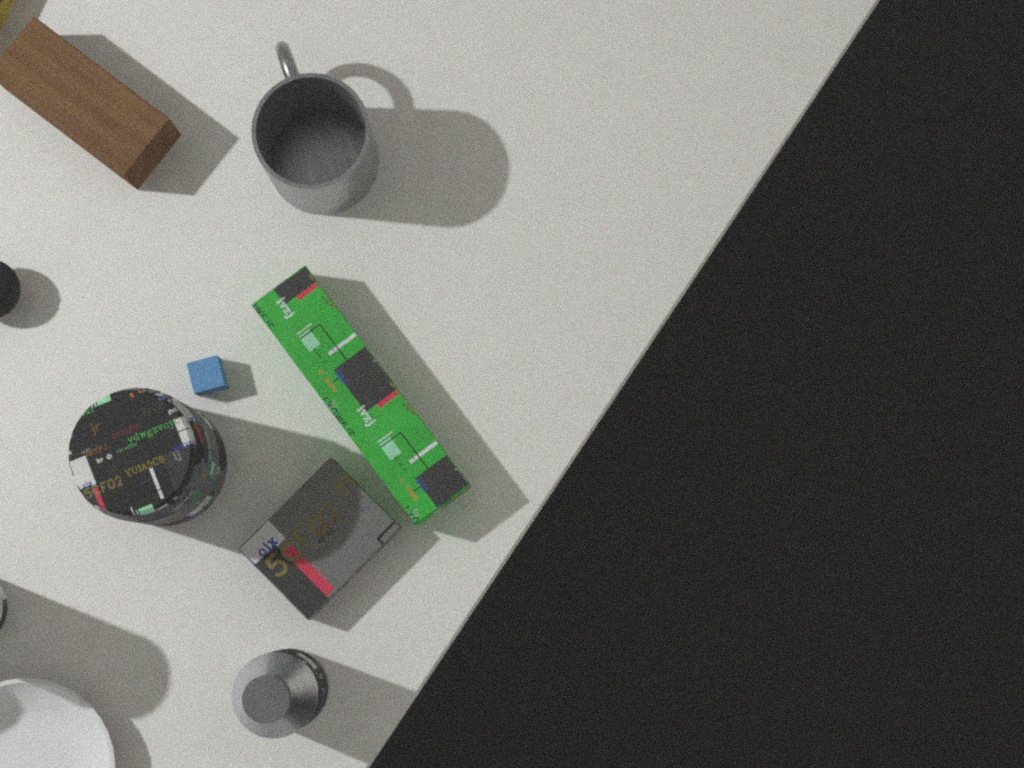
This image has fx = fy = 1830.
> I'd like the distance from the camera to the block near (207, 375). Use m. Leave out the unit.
1.29
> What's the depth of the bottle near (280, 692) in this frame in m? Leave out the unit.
1.15
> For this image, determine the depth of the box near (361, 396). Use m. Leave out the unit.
1.27
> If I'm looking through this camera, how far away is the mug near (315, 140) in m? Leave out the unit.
1.33
